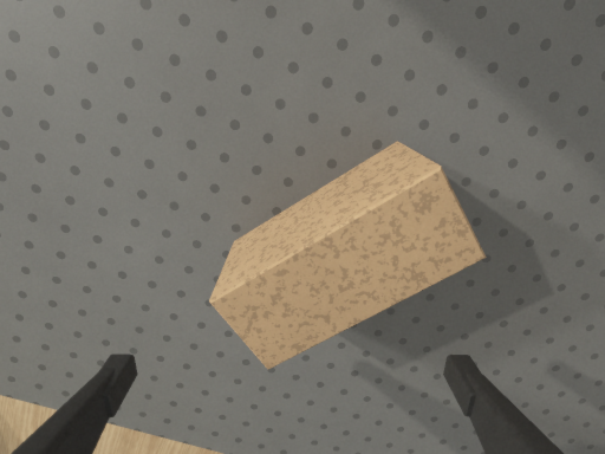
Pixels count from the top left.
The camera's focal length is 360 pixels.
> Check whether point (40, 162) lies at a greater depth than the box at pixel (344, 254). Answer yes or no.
yes
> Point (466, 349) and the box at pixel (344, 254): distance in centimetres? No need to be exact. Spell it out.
fourteen centimetres
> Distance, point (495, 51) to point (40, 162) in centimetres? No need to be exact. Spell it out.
twenty-one centimetres
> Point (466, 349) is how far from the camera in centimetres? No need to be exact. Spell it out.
twenty-one centimetres
